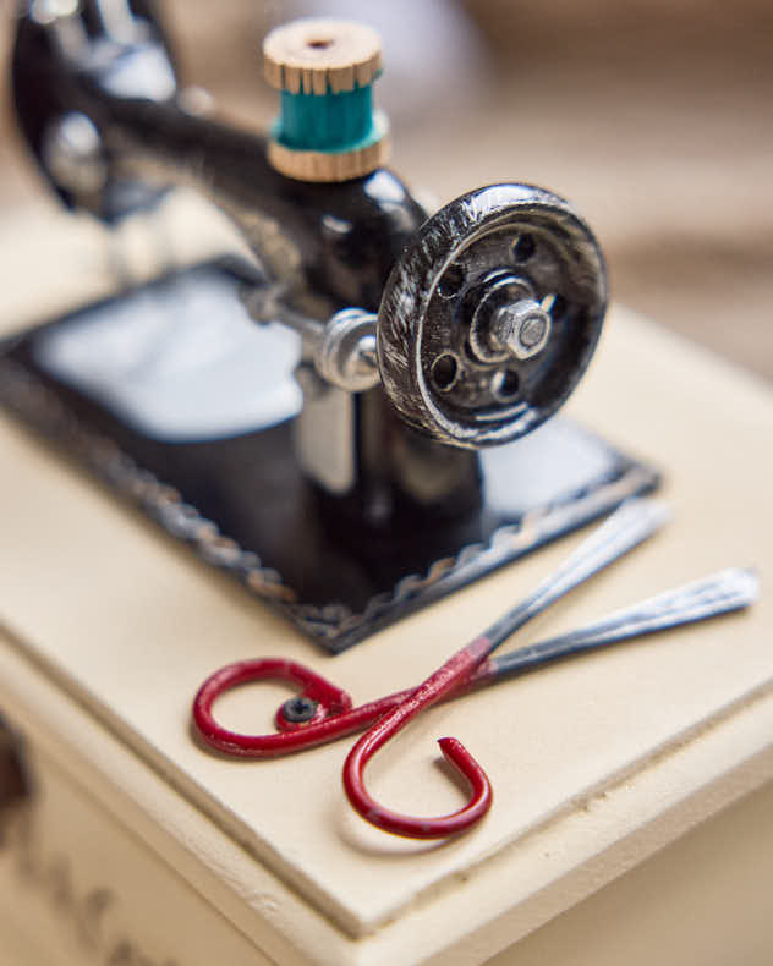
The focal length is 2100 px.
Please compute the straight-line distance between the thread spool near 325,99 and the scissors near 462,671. Taking depth into account, the thread spool near 325,99 and the scissors near 462,671 are 4 cm apart.
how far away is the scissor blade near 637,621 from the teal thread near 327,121 The distance of the teal thread near 327,121 from the scissor blade near 637,621 is about 5 cm.
